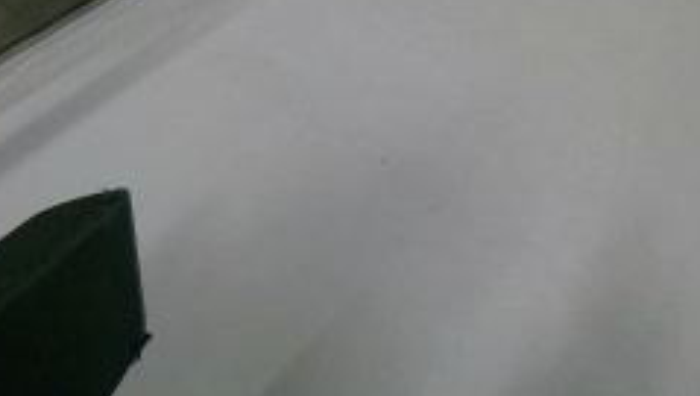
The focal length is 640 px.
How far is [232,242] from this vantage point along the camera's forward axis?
143mm

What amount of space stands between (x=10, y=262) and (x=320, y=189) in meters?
0.09

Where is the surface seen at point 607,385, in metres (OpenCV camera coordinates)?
(0.051, 0.037, 0.125)

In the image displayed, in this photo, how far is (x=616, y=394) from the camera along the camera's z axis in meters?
0.12

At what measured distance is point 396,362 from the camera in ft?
0.42

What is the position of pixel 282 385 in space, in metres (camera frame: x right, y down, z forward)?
(-0.013, 0.036, 0.126)

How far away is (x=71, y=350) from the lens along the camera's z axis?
0.07 meters

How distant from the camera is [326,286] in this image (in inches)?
5.40

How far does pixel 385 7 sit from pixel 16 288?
143 millimetres

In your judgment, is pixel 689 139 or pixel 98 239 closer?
pixel 98 239

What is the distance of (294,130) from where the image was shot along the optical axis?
0.16m

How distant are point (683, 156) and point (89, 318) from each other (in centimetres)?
14.2

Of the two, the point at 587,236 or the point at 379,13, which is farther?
the point at 379,13

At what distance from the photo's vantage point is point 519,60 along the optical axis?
174 millimetres

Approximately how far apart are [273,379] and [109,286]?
0.05 m

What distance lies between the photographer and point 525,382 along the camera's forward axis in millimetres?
125

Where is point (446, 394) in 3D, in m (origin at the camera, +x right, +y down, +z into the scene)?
(0.019, 0.038, 0.124)

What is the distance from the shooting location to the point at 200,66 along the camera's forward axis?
0.565 feet

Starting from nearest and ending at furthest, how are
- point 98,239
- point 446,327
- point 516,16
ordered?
1. point 98,239
2. point 446,327
3. point 516,16

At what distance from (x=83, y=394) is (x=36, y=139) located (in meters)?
0.10

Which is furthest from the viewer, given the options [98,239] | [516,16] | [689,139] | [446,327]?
[516,16]

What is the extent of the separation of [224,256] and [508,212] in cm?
6.5
